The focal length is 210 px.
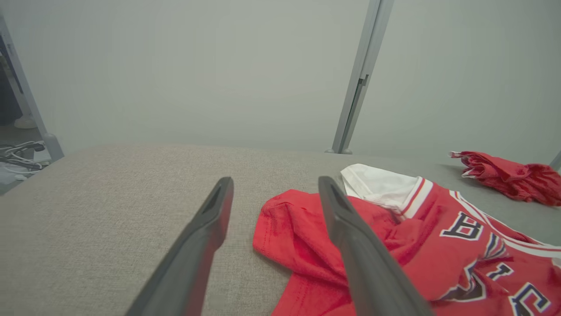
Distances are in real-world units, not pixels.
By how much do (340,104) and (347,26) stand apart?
0.22 metres

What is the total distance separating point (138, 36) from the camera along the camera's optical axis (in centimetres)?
54.1

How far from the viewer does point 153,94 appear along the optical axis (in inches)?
24.42

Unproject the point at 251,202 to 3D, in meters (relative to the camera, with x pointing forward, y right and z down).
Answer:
(0.285, -0.039, 0.045)

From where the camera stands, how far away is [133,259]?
199 millimetres

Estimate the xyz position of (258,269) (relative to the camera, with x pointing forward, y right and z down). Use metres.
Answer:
(0.205, -0.021, 0.096)

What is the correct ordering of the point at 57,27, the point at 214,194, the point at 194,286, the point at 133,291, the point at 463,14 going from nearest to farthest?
1. the point at 194,286
2. the point at 214,194
3. the point at 133,291
4. the point at 57,27
5. the point at 463,14

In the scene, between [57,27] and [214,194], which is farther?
[57,27]

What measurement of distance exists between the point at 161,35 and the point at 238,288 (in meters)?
0.64

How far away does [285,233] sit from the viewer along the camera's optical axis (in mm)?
225

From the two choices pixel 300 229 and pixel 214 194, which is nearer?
pixel 214 194

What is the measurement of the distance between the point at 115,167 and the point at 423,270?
0.41m

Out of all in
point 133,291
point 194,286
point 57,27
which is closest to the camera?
point 194,286

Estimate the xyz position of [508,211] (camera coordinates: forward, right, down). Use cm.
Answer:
(33.8, 37.6, 7.1)

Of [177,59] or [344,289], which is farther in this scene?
[177,59]

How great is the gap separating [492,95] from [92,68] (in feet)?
4.22

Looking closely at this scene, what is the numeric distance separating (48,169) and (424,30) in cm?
93.5

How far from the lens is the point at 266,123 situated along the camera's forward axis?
2.318ft

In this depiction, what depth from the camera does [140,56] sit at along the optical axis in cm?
56.6

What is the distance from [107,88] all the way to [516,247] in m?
0.92

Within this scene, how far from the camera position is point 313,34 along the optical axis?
59.0cm

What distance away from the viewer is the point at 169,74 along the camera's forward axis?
60.0 cm

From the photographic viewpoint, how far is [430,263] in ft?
0.54
